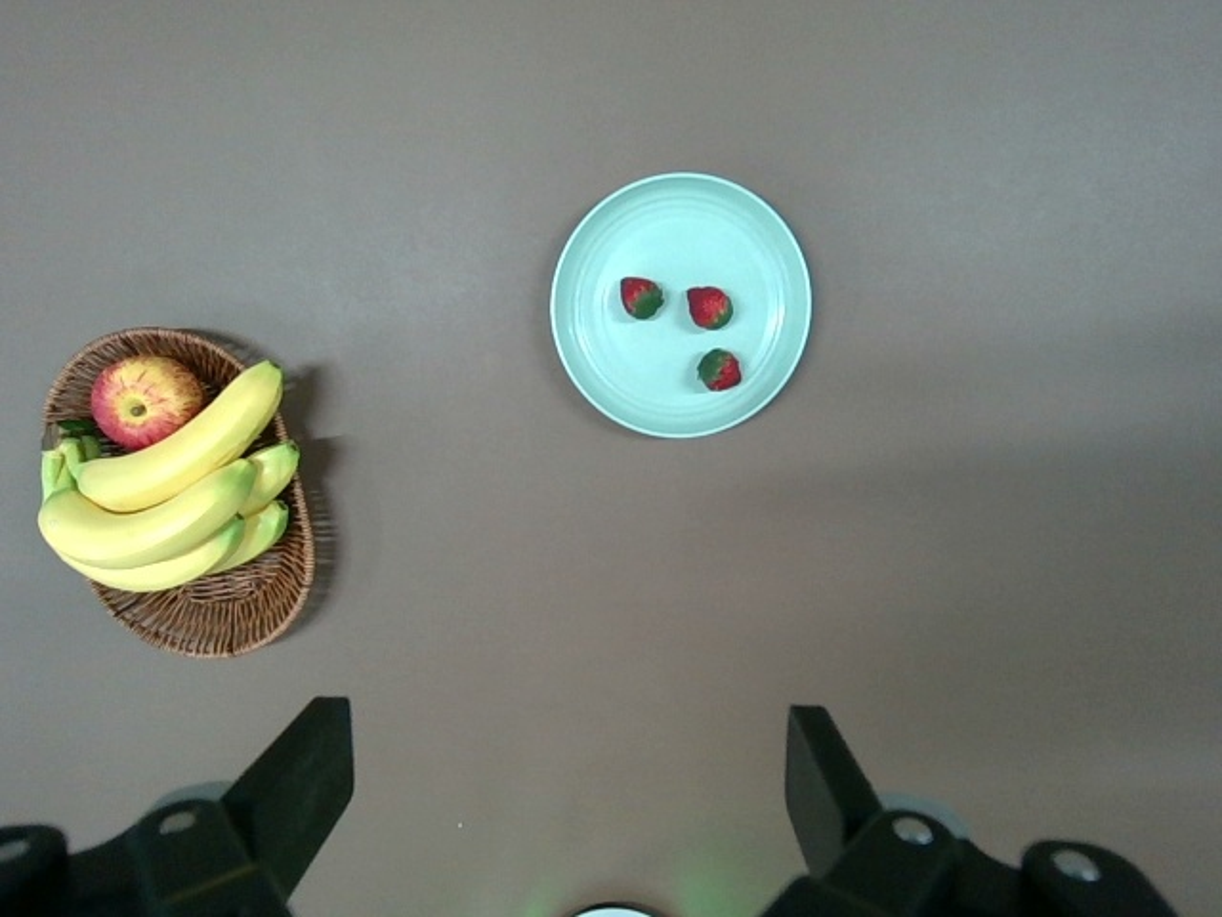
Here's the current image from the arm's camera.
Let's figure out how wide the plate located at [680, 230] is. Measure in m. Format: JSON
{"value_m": 0.200}
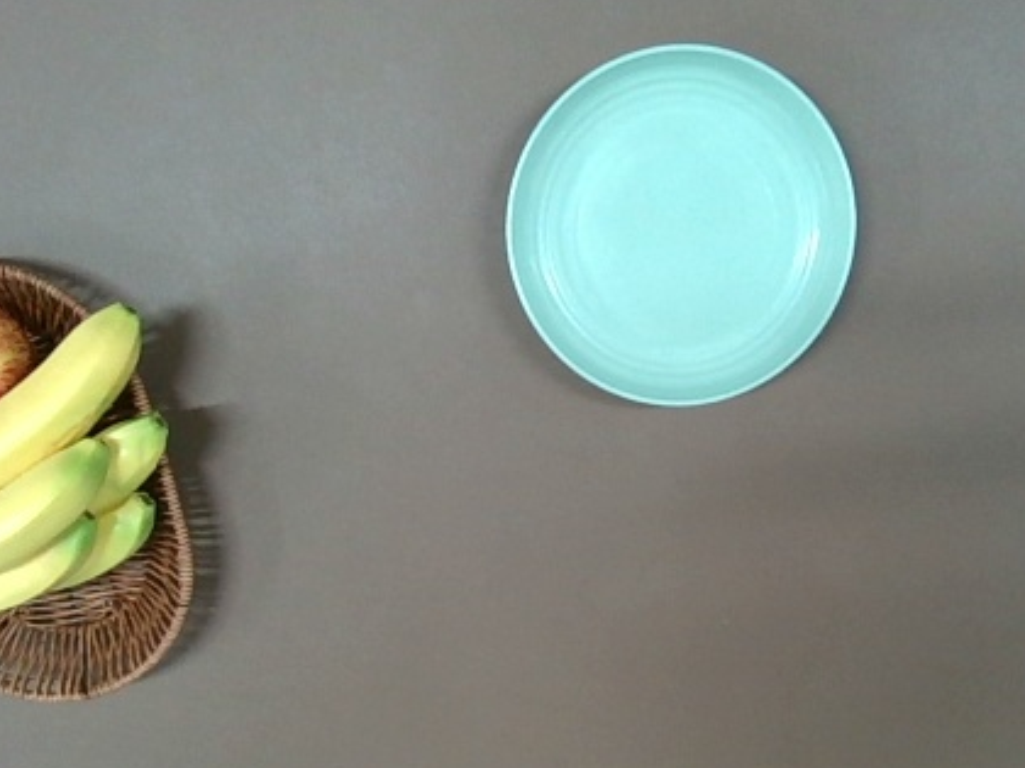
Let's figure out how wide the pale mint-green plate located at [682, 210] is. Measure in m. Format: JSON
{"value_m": 0.197}
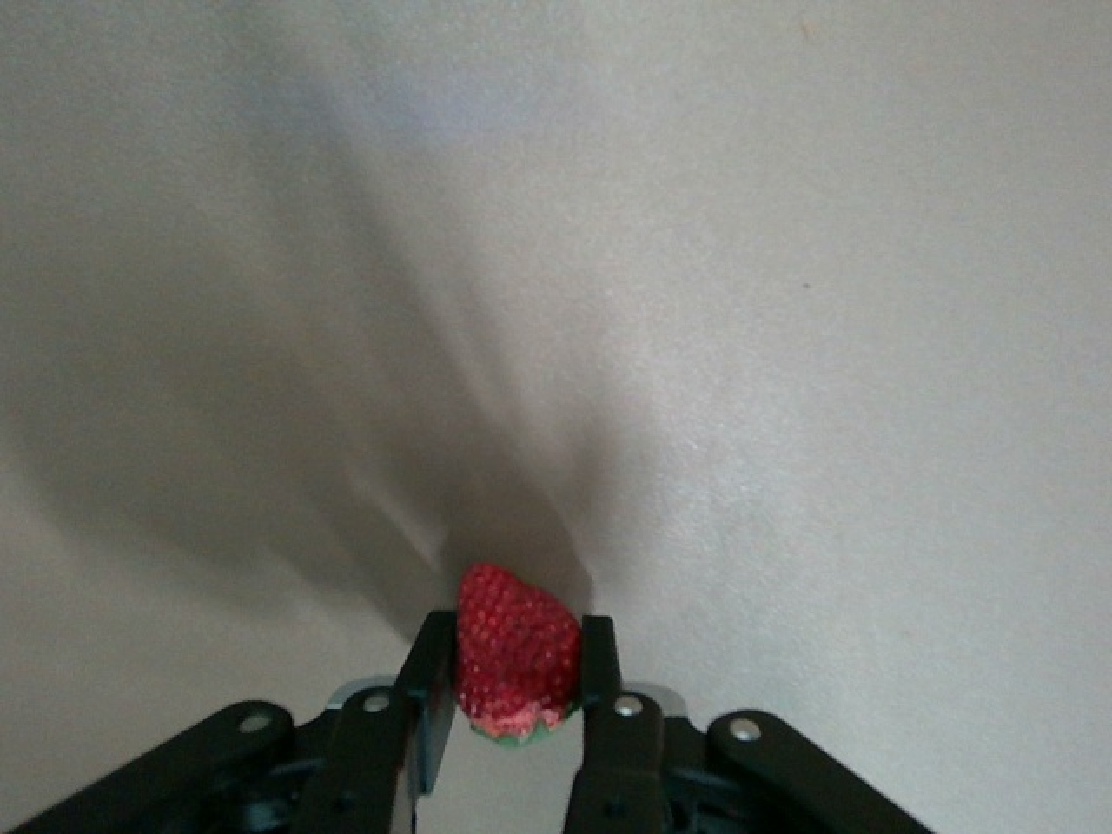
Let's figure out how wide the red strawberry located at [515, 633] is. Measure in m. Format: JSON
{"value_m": 0.026}
